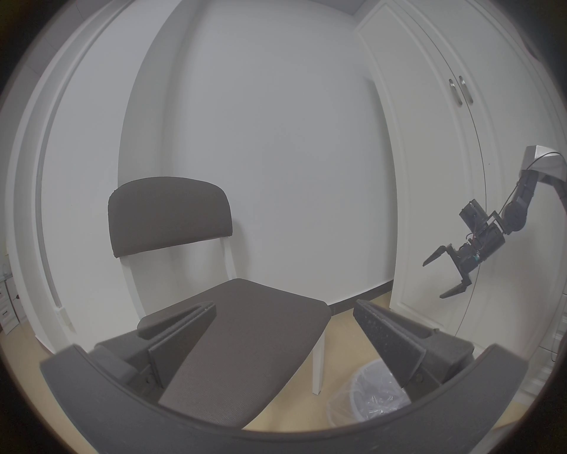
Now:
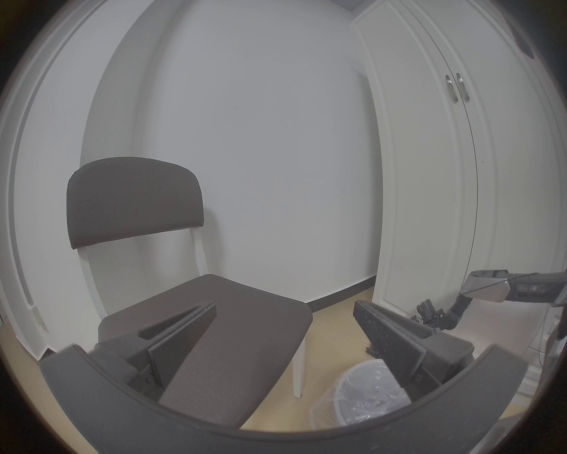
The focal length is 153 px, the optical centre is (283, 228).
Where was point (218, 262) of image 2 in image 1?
[245, 267]
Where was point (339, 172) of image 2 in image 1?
[355, 179]
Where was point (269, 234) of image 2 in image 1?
[291, 241]
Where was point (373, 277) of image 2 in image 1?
[391, 280]
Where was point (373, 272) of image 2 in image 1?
[391, 275]
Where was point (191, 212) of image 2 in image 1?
[220, 224]
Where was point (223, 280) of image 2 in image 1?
[252, 283]
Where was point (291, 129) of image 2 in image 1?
[307, 141]
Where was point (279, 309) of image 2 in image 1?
[302, 307]
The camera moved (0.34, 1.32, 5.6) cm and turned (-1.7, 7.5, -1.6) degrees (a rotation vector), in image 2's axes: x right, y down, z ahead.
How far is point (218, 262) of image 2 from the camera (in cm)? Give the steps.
Same point in image 1: (245, 267)
Lens distortion: small
Corrected for the turn = (245, 267) rotated by (1.7, -7.5, 1.6) degrees = (222, 262)
Parallax in x = 222 - 218 = 4 px, too small to triangulate
Depth by eye: about 61.0 cm
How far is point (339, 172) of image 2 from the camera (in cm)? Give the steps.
Same point in image 1: (355, 179)
Lens distortion: too large to triangulate
Depth by eye: about 75.8 cm
